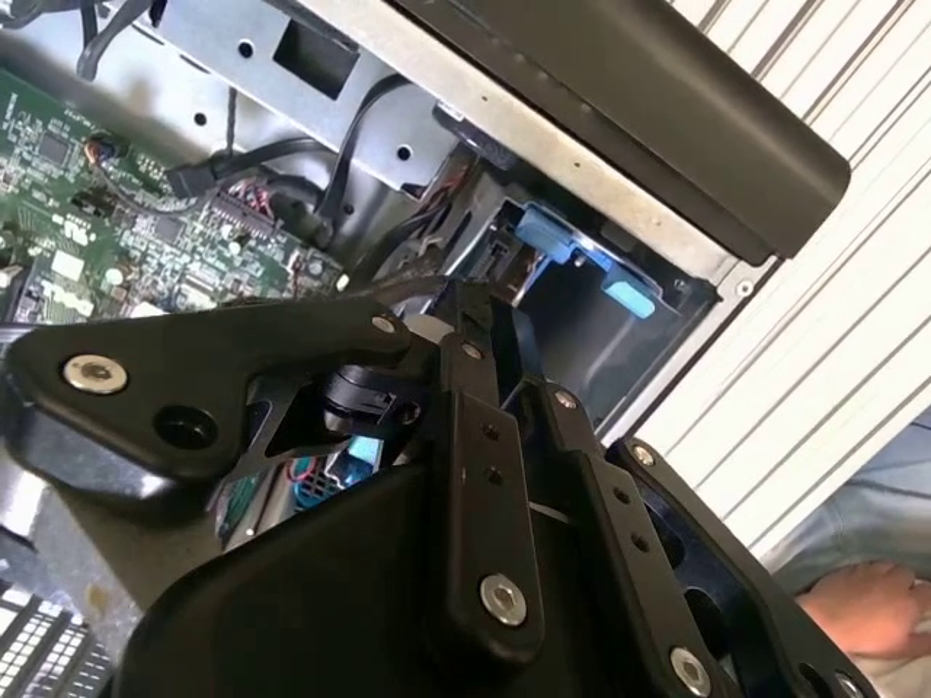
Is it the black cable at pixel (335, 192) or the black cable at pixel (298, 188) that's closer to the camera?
The black cable at pixel (335, 192).

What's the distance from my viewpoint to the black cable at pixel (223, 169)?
~26.2 centimeters.

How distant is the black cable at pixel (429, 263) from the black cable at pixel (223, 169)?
~13.0 centimeters.

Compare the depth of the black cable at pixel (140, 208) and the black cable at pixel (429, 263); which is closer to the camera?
The black cable at pixel (429, 263).

